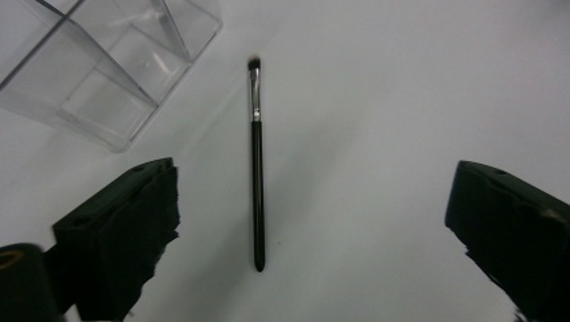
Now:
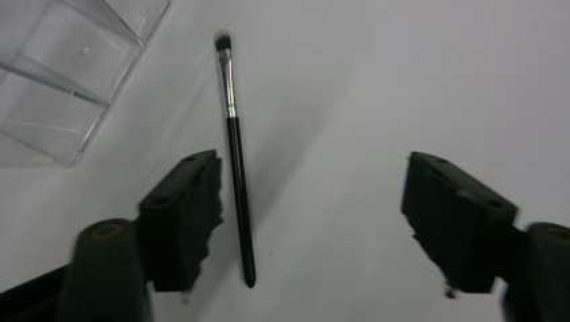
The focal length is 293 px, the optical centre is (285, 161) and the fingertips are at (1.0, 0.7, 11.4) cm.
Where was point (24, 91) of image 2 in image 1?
[97, 91]
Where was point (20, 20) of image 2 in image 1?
[105, 40]
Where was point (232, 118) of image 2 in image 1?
[256, 122]
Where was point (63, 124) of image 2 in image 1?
[120, 118]
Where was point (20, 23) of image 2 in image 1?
[104, 42]
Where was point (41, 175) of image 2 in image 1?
[95, 157]
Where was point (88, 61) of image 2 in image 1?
[147, 72]
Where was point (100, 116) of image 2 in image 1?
[150, 113]
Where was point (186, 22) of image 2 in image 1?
[226, 48]
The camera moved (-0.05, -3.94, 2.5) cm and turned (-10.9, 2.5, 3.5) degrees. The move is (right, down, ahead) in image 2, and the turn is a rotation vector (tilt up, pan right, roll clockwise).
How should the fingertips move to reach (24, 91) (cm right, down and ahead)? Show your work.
Same point in image 1: (97, 91)
Lens distortion: small
With the camera's turn undone = (97, 91) rotated by (10.9, -2.5, -3.5) degrees = (59, 39)
Parallax in y = 39 - 91 = -52 px
Pixels from centre = 39 - 161 = -122 px
Depth = (focal length * move down - pixels from centre * move ahead) / parallax = (293 * (-3.94) - (-122) * 2.5) / (-52) = (-1154.42 - (-305)) / (-52) = -849.42 / (-52) = 16.3 cm
Right of the camera: about -14.7 cm
Down from the camera: about -3.9 cm
From the fingertips = (right, down, depth) - fingertips = (-14.7, -3.9, 16.3) - (1.0, 0.7, 11.4) = (-15.7, -4.6, 4.9) cm
Between the fingers? no
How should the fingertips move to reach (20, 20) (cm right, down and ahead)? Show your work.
Same point in image 1: (105, 40)
Lens distortion: small
With the camera's turn undone = (105, 40) rotated by (10.9, -2.5, -3.5) degrees = (57, -23)
Parallax in y = -23 - 20 = -43 px
Pixels from centre = -23 - 161 = -184 px
Depth = (focal length * move down - pixels from centre * move ahead) / parallax = (293 * (-3.94) - (-184) * 2.5) / (-43) = (-1154.42 - (-460)) / (-43) = -694.42 / (-43) = 16.1 cm
Right of the camera = (x - centre x) * depth / focal length = (20 - 285) * 16.1 / 293 = -14.6 cm
Down from the camera = (y - centre y) * depth / focal length = (20 - 161) * 16.1 / 293 = -7.7 cm
From the fingertips = (right, down, depth) - fingertips = (-14.6, -7.7, 16.1) - (1.0, 0.7, 11.4) = (-15.6, -8.4, 4.7) cm
Between the fingers? no
